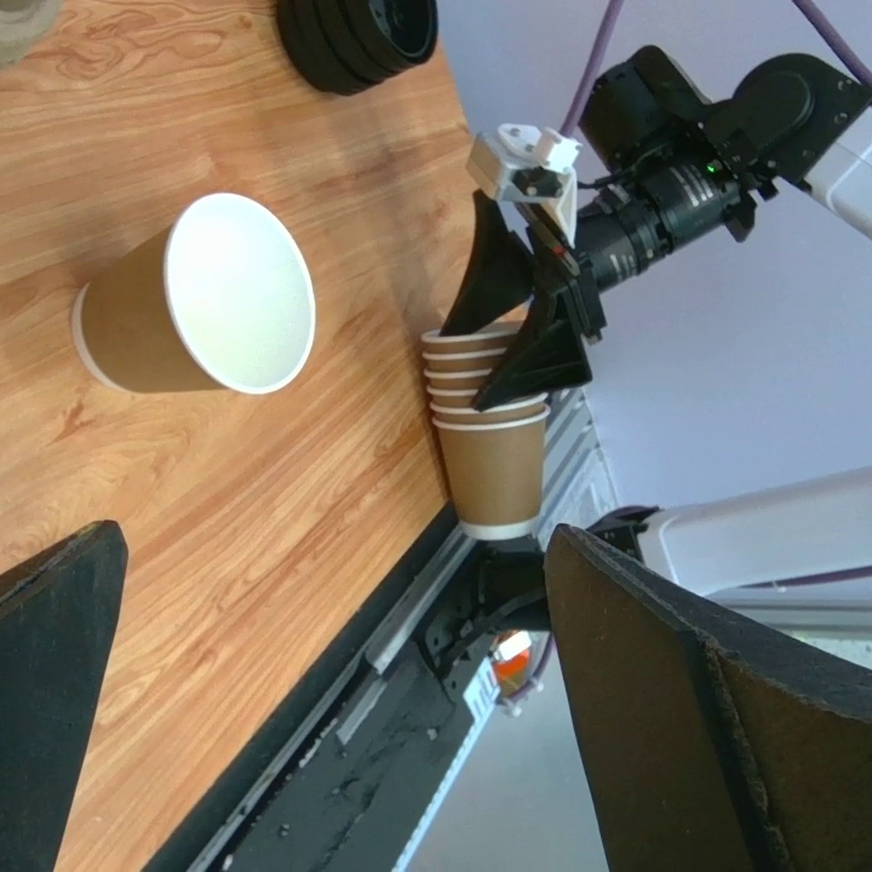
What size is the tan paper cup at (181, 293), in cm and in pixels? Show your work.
Real size ≈ 10.9 cm
Endpoints: (80, 292), (313, 295)
Size in pixels = √((313 − 80)² + (295 − 292)²) = 233 px
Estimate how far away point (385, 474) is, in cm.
56.8
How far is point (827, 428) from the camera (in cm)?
75.4
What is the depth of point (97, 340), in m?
0.364
